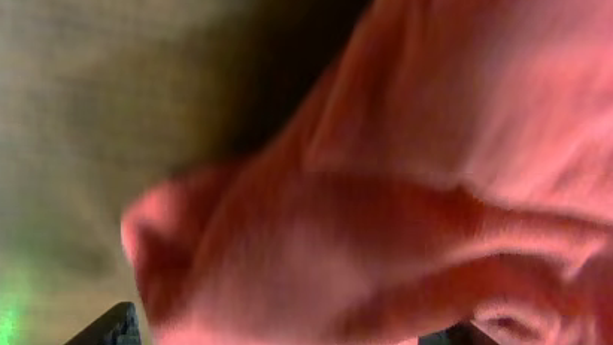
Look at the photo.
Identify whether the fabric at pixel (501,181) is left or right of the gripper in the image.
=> Right.
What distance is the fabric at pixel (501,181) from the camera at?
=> 3.2 inches.
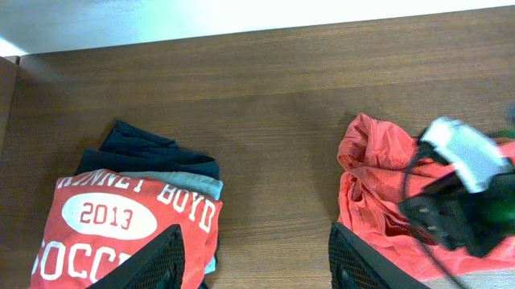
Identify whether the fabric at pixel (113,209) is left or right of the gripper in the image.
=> Left.
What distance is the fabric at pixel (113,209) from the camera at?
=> 14.2 inches.
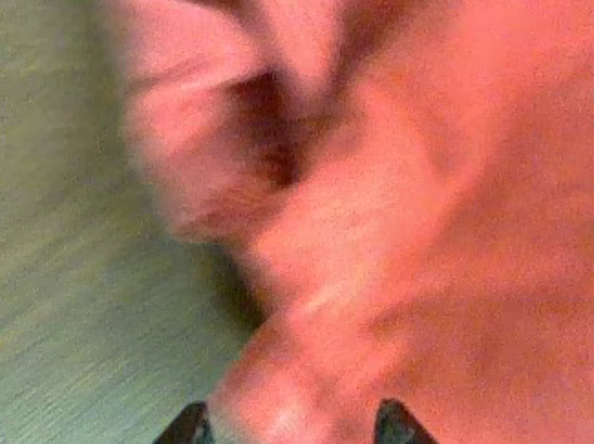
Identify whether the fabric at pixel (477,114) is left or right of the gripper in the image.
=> Right.
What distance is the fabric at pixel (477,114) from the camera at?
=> 7.0 inches.
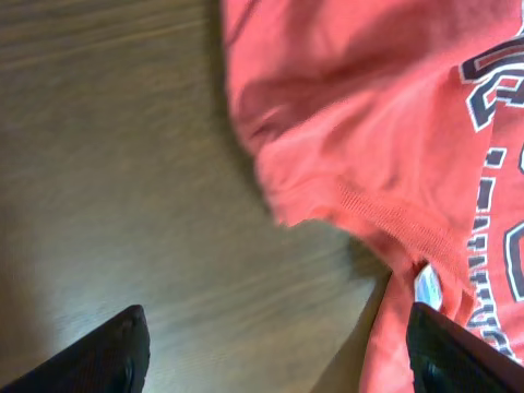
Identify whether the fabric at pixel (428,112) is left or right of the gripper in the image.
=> Right.
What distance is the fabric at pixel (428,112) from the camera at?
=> 7.5 inches.
